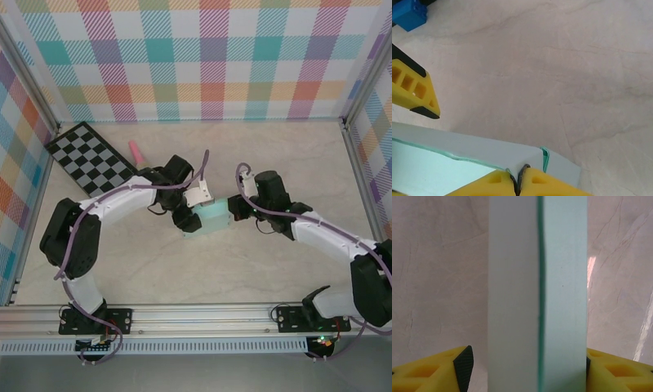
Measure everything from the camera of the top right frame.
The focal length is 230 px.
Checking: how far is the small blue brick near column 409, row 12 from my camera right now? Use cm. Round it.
34 cm or so.
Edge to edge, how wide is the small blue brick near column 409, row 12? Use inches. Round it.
Around 2 in, I'd say.
